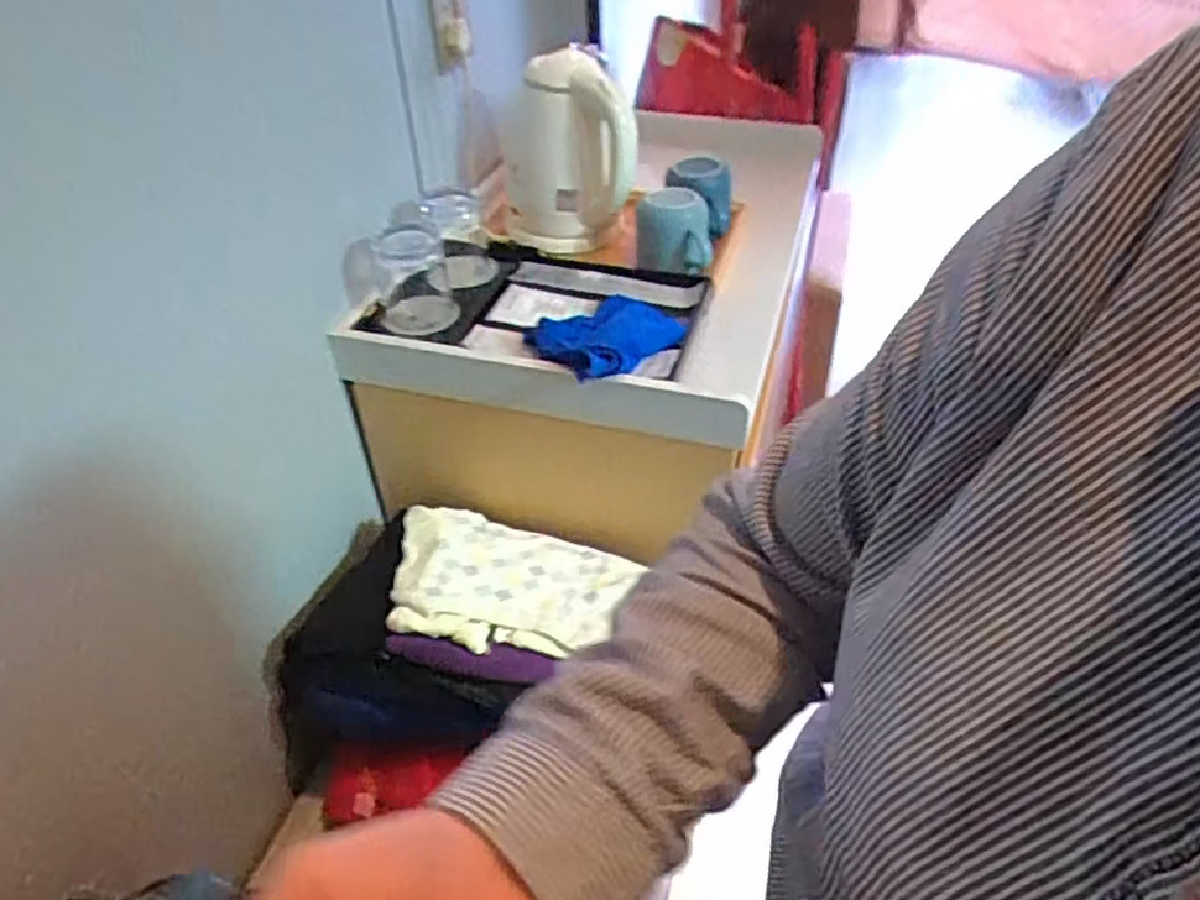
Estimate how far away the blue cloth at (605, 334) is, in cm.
77.3
